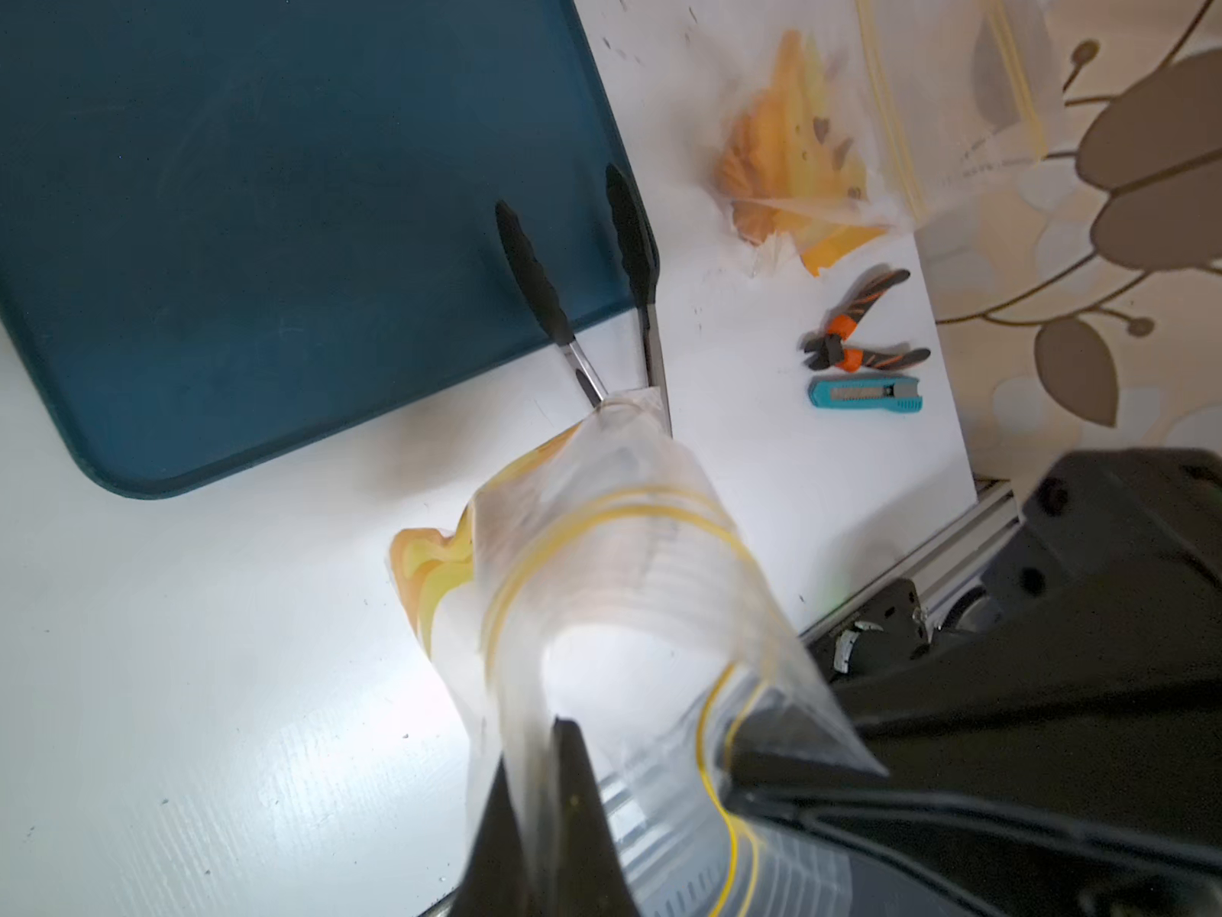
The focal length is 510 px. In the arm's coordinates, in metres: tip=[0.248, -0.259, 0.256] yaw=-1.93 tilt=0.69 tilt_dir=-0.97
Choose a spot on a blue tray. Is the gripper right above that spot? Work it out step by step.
Blue tray: pixel (212, 238)
Where the gripper would land: (376, 577)
Error right in the image ~ -0.090 m
Error up in the image ~ 0.178 m
Image right, in the arm's axes = (cos(yaw), sin(yaw)) = (cos(-1.93), sin(-1.93)) = (-0.352, -0.936)
Image up, in the arm's axes = (-sin(yaw), cos(yaw)) = (0.936, -0.352)
Move = error right * image right + error up * image up = -0.090 * (-0.352, -0.936) + 0.178 * (0.936, -0.352) = (0.198, 0.022) m
New position = tip + move = (0.248, -0.259) + (0.198, 0.022) = (0.446, -0.237) m
Length of the move = sqrt(0.198**2 + 0.022**2) = 0.199 m
Lined up (within 0.02 m)? 0.199 >= 0.02, so no
